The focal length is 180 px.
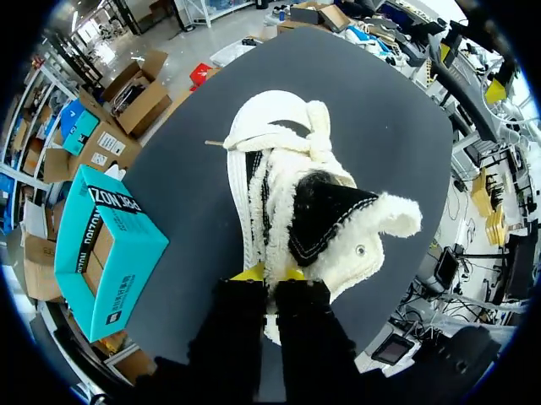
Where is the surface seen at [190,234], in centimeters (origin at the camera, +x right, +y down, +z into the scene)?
(-15.3, 6.9, 30.8)

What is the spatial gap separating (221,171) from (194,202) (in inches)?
3.12

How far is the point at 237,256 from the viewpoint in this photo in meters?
0.297

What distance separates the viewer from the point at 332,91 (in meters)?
0.359

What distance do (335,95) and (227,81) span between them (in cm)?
26.9

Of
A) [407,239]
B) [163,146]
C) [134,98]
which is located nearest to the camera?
[407,239]

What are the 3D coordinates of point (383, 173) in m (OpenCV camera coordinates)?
(0.229, -0.052, 0.316)

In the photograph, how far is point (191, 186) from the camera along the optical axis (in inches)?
12.82

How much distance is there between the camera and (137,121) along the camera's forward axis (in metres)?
0.951

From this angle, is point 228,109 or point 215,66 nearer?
point 228,109

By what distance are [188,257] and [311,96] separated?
1.403 ft

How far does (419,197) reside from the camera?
303mm

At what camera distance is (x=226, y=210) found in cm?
31.4

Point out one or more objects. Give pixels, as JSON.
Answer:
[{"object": "shoe", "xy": [296, 212]}]

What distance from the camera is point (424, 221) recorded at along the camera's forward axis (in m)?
0.293

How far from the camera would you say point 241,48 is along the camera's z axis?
1.042 m

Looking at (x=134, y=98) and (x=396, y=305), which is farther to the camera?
(x=134, y=98)

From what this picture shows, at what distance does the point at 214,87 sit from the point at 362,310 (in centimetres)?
60.9
